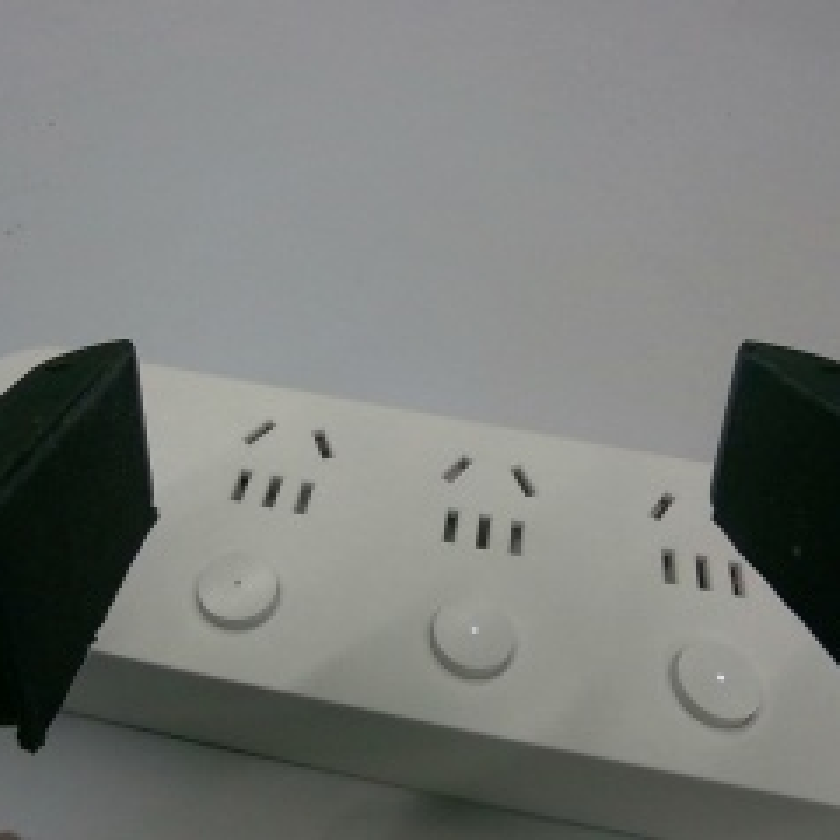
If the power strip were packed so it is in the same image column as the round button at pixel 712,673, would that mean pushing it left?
no
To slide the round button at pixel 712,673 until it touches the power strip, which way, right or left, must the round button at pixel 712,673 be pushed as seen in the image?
left
